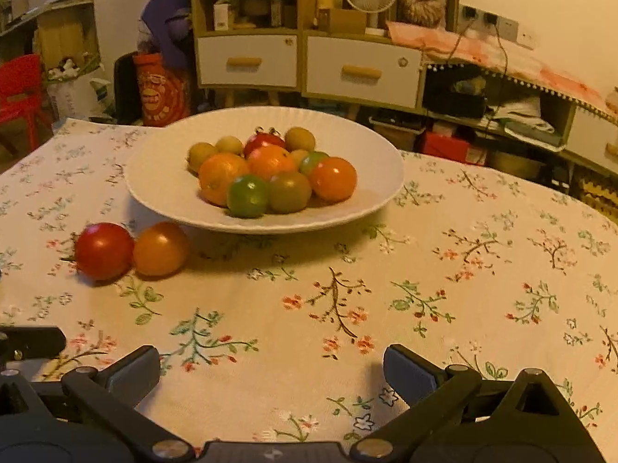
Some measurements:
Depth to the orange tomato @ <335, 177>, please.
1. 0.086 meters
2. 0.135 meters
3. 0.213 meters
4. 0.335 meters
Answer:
3
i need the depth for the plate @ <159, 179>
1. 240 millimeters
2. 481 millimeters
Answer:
1
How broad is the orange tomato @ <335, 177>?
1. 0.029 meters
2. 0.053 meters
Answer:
1
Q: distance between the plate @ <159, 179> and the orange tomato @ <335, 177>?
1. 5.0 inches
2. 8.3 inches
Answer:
1
